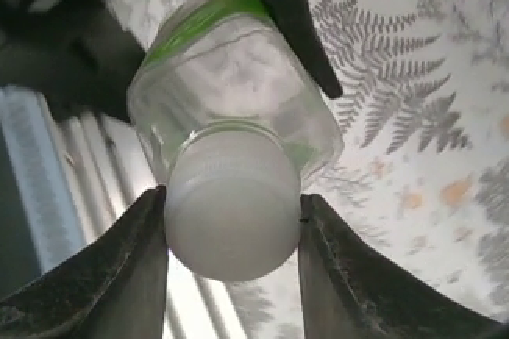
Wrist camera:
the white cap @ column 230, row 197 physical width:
3.0 cm
